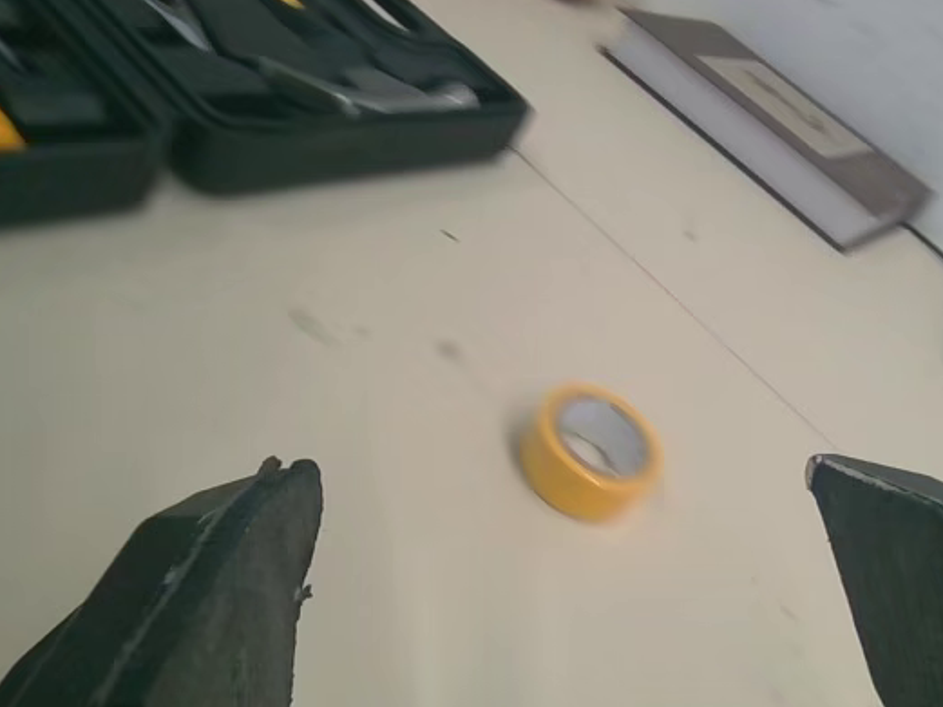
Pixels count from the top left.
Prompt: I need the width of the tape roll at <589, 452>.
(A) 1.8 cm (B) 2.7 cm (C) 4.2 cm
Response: C

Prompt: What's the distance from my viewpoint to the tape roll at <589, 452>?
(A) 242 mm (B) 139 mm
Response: A

